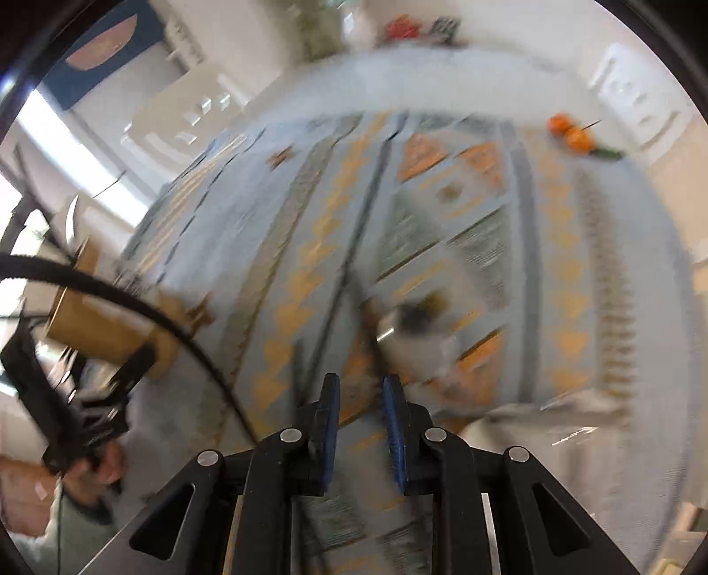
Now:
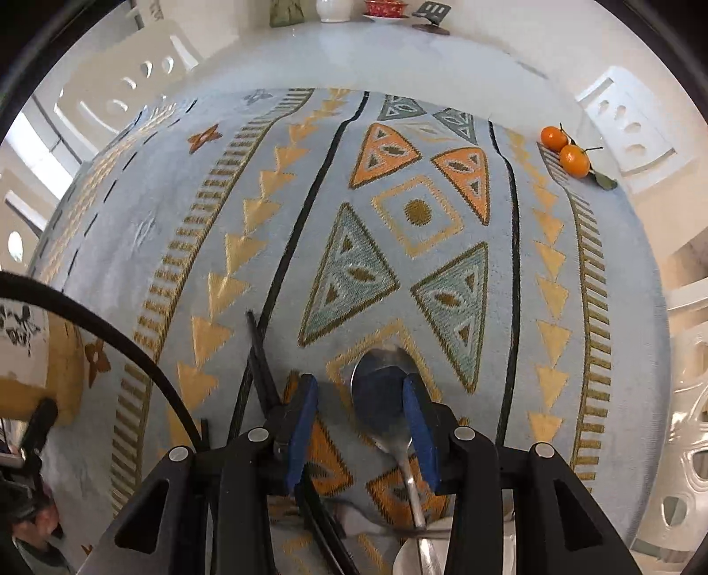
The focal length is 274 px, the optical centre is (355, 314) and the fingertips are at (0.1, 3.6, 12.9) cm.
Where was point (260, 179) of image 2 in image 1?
[334, 182]
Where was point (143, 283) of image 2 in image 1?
[247, 256]
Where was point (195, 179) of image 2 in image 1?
[282, 185]
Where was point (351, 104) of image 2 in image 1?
[395, 122]
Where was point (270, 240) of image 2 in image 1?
[347, 219]
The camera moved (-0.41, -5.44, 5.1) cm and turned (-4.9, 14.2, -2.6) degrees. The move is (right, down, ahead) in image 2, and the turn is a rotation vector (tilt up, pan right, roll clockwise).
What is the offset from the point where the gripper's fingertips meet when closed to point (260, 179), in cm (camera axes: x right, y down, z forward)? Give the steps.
Same point in image 1: (334, 182)
Lens distortion: large, but it has little effect on this depth
Corrected for the turn = (334, 182) rotated by (4.9, -14.2, 2.6) degrees = (267, 141)
Parallax in y = 141 - 179 = -38 px
Pixels from centre = 141 - 314 = -173 px
Depth = (focal length × move down - pixels from centre × move ahead) / parallax = (274 × (-5.44) - (-173) × 5.1) / (-38) = (-1490.56 - (-882.3)) / (-38) = -608.26 / (-38) = 16.0 cm
Right of the camera ≈ -6.4 cm
Down from the camera ≈ -9.1 cm
Offset = (right, down, depth) - fingertips = (-6.4, -9.1, 16.0) - (0.1, 3.6, 12.9) = (-6.5, -12.7, 3.1) cm
Between the fingers? no
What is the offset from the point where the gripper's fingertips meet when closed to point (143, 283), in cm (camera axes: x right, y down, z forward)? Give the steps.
Same point in image 1: (247, 256)
Lens distortion: large, but it has little effect on this depth
Corrected for the turn = (247, 256) rotated by (4.9, -14.2, 2.6) degrees = (158, 213)
Parallax in y = 213 - 283 = -70 px
Pixels from centre = 213 - 314 = -101 px
Depth = (focal length × move down - pixels from centre × move ahead) / parallax = (274 × (-5.44) - (-101) × 5.1) / (-70) = (-1490.56 - (-515.1)) / (-70) = -975.46 / (-70) = 13.9 cm
Right of the camera ≈ -14.0 cm
Down from the camera ≈ -2.0 cm
Offset = (right, down, depth) - fingertips = (-14.0, -2.0, 13.9) - (0.1, 3.6, 12.9) = (-14.1, -5.6, 1.0) cm
Between the fingers? no
